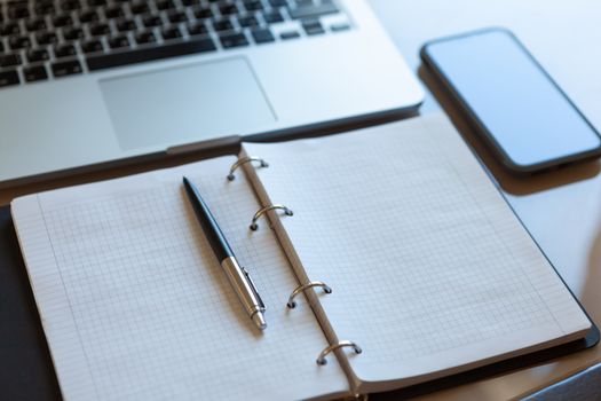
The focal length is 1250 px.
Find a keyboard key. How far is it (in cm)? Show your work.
Location: (150, 54)
Opposite edges: (87, 63), (213, 44)
Apparent span = √((213 - 87)² + (63 - 44)²) = 127 px
Actual span ≈ 9.1 cm
Distance = focal length × actual span / apparent span = 1250 × 9.1 / 127 = 89.6 cm
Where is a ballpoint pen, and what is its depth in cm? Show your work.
Location: (227, 258)
Opposite edges: (183, 178), (265, 328)
Apparent span = √((265 - 183)² + (328 - 178)²) = 171 px
Actual span ≈ 10.3 cm
Distance = focal length × actual span / apparent span = 1250 × 10.3 / 171 = 75.3 cm
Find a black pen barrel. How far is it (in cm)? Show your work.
Location: (207, 222)
Opposite edges: (184, 177), (226, 257)
Apparent span = √((226 - 184)² + (257 - 177)²) = 90 px
Actual span ≈ 5.6 cm
Distance = focal length × actual span / apparent span = 1250 × 5.6 / 90 = 77.8 cm
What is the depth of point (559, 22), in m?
0.992
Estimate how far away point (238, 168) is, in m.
0.822
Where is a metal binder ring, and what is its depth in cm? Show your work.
Location: (335, 347)
Opposite edges: (317, 356), (357, 345)
Apparent span = √((357 - 317)² + (356 - 345)²) = 41 px
Actual span ≈ 2.4 cm
Distance = focal length × actual span / apparent span = 1250 × 2.4 / 41 = 73.2 cm
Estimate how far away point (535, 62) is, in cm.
92.8
